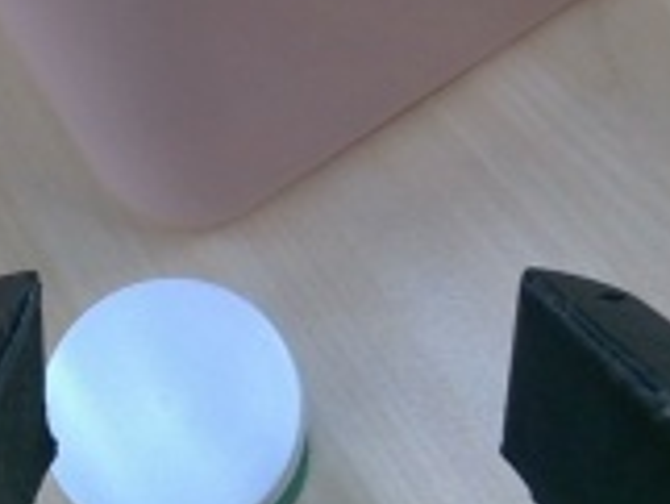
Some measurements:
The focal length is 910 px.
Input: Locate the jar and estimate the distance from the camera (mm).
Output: <181, 406>, 133 mm
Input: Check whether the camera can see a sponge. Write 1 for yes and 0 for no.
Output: 0
